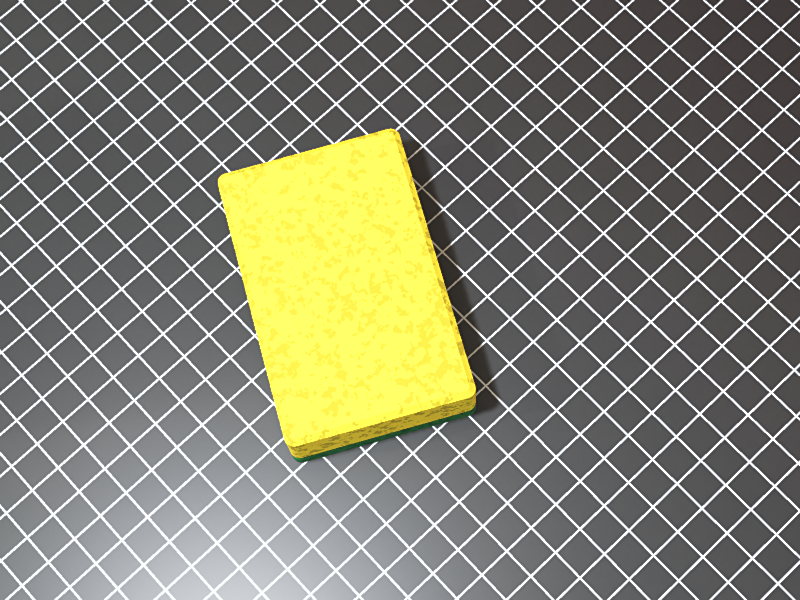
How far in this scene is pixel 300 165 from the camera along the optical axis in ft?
1.745

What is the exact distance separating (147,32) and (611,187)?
6.91 inches

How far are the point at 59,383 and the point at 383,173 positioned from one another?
0.426 feet

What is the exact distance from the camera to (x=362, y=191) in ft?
1.733

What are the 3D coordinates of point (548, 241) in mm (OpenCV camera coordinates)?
(51, -20, 549)

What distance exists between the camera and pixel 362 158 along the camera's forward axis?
0.532m

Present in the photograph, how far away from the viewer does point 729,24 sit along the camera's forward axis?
570 millimetres

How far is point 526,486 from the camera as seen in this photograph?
0.523 meters

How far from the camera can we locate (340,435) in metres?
0.508

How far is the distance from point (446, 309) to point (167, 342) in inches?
3.88

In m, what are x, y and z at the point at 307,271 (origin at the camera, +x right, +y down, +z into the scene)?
(-0.030, -0.009, 0.520)

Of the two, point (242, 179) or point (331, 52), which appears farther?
point (331, 52)

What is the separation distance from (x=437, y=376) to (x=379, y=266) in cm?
4.1

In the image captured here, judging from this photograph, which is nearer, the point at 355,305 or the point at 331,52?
the point at 355,305

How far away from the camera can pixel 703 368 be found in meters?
0.532

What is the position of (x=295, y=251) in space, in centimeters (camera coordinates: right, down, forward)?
(-3.4, -1.6, 52.3)

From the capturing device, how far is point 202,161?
564 mm

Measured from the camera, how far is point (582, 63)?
56.8 centimetres

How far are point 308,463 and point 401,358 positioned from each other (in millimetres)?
50

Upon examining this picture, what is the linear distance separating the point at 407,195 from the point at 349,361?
0.059 m
